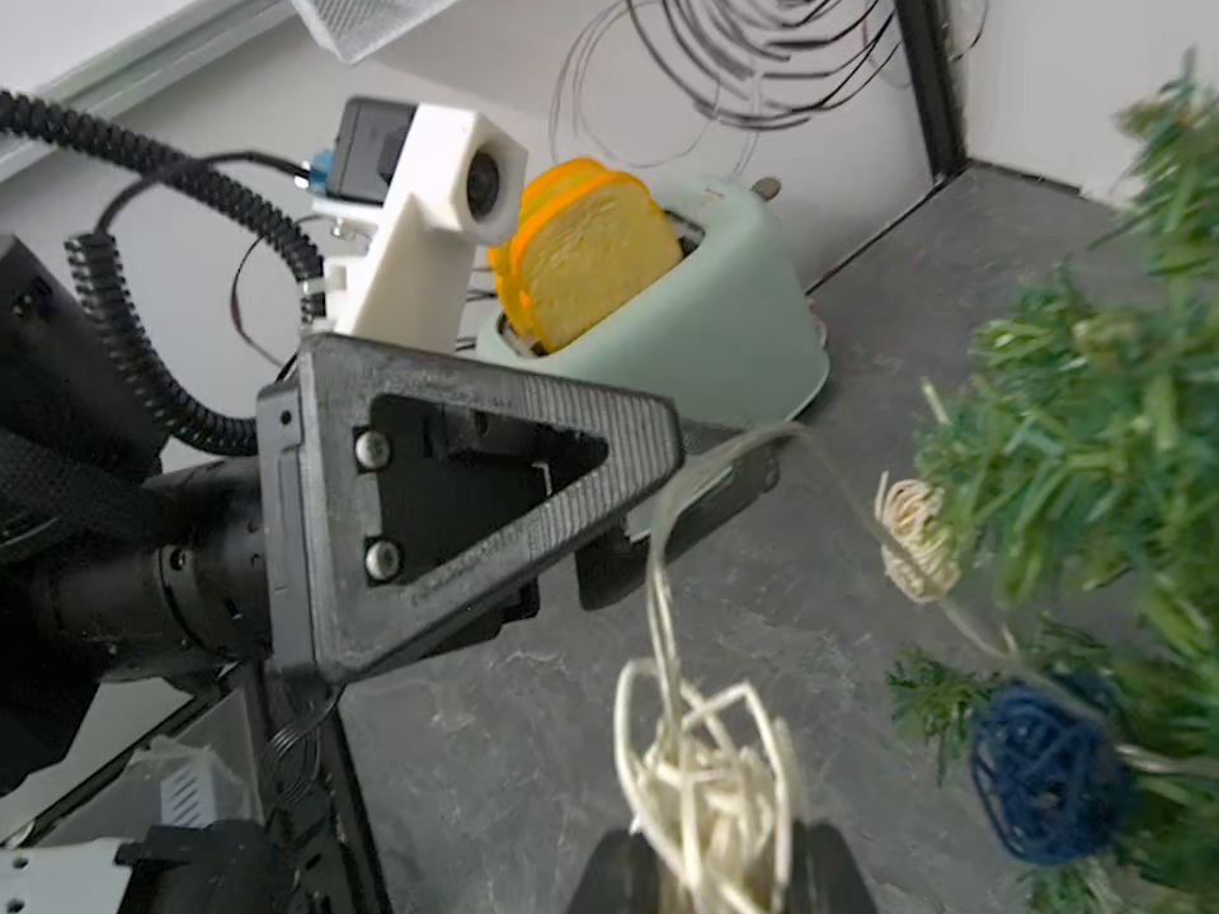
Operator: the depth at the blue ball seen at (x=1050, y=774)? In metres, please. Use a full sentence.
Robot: In camera coordinates, the blue ball seen at (x=1050, y=774) has a depth of 0.155 m.
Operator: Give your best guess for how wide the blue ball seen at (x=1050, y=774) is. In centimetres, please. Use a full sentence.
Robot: Side to side, the width of the blue ball seen at (x=1050, y=774) is about 2.6 cm.
